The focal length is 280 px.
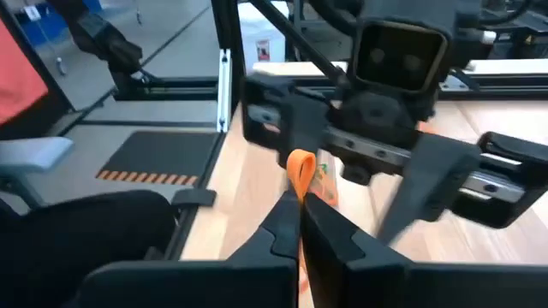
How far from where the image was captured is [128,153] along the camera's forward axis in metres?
1.74

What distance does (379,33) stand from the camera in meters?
0.14

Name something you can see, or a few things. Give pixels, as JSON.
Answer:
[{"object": "orange rubber band", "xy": [300, 172]}]

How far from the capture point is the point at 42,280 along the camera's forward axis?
1.528ft

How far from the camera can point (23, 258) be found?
0.47 meters

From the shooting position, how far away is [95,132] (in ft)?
6.41

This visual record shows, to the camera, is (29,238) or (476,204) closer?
(476,204)

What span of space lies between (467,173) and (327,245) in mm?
112

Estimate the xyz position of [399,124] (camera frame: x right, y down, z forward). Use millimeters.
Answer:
(74, -18, 166)

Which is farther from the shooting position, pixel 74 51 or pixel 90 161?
pixel 74 51

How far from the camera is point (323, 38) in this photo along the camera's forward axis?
2.83m

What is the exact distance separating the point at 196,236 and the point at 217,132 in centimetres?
21.1

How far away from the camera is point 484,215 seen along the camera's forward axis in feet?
0.56

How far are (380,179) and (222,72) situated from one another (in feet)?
1.07

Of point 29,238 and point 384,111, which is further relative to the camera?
point 29,238

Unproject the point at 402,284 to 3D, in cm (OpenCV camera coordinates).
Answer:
(1.7, 1.8, 3.8)

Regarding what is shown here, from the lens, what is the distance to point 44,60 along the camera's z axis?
2.61 metres

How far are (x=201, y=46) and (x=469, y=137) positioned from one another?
10.094 feet
